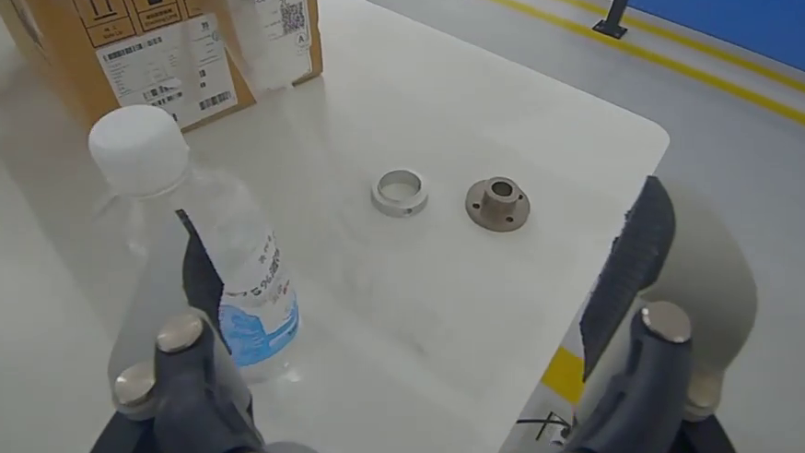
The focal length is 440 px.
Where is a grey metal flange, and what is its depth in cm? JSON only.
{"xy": [496, 206], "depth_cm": 36.2}
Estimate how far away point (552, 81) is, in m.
0.532
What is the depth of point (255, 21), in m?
0.407
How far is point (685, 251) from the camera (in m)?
0.081
